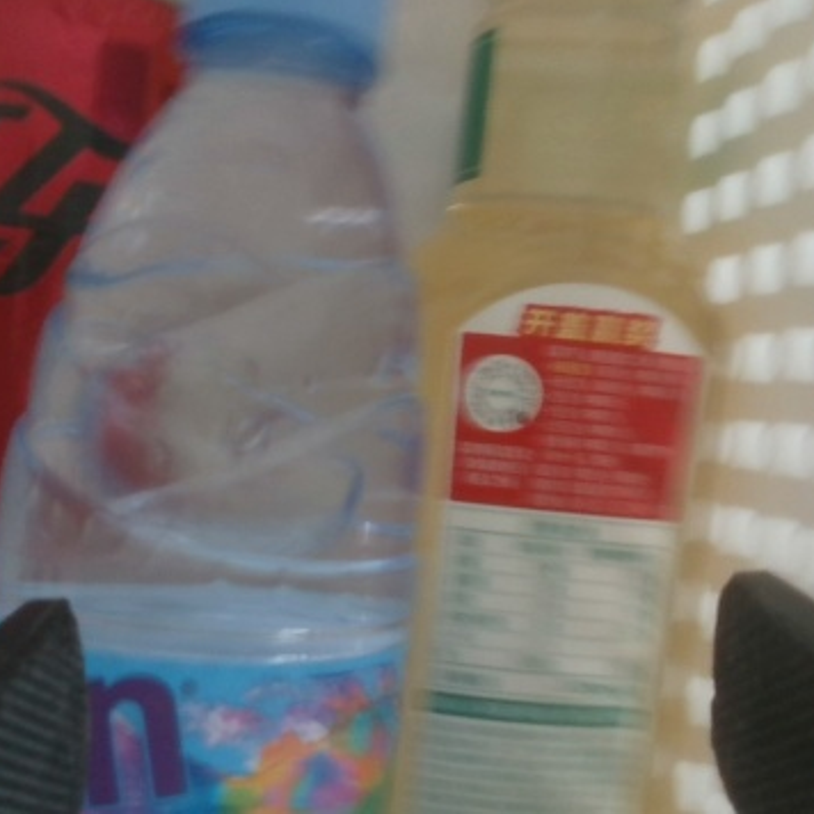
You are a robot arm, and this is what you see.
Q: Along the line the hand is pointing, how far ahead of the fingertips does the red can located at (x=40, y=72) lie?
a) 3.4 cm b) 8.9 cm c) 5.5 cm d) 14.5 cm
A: b)
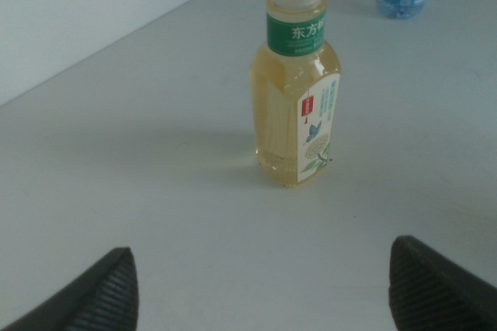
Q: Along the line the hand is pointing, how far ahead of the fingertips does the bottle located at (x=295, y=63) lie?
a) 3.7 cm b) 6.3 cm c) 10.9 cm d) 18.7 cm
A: d)
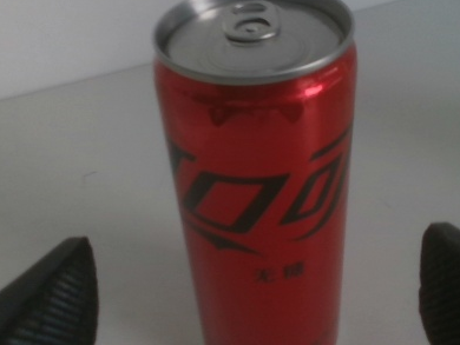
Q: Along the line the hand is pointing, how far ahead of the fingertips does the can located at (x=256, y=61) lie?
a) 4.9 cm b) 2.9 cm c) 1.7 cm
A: a)
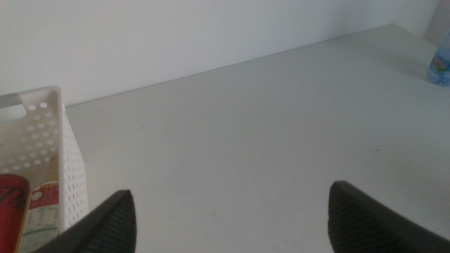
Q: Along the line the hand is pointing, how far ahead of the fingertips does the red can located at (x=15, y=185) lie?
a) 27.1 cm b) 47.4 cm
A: a)
